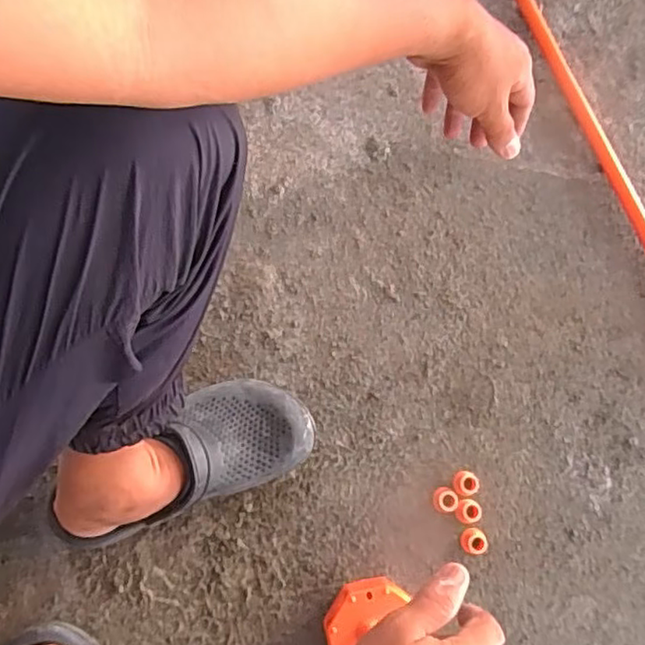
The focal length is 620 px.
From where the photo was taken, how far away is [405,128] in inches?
32.33

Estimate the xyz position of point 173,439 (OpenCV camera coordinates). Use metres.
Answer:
(-0.151, 0.119, 0.634)

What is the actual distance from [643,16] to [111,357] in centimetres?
89.6

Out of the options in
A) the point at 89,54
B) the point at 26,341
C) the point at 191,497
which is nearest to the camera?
the point at 89,54

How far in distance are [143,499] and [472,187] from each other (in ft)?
1.78

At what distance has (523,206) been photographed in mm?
802

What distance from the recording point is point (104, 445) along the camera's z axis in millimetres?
498

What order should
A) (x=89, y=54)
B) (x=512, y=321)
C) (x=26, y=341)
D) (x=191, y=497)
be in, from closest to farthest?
(x=89, y=54) → (x=26, y=341) → (x=191, y=497) → (x=512, y=321)

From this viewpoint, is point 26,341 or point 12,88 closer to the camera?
point 12,88

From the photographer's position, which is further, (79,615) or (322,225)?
(322,225)

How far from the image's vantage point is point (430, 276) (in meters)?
0.77

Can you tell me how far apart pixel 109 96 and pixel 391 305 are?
1.787 feet

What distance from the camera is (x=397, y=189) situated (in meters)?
0.80

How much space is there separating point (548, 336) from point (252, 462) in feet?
1.27

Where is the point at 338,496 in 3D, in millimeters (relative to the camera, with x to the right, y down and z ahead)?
(18, 197, 708)

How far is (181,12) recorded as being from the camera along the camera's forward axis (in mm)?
244

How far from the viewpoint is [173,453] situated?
627 mm

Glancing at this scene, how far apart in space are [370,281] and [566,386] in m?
0.27

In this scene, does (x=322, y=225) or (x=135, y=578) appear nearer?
(x=135, y=578)

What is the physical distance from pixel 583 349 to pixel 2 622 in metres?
0.72

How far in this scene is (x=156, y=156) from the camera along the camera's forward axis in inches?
11.28

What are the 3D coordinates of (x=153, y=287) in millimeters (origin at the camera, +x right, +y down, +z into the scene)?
(-89, -18, 330)

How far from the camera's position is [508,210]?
800 mm
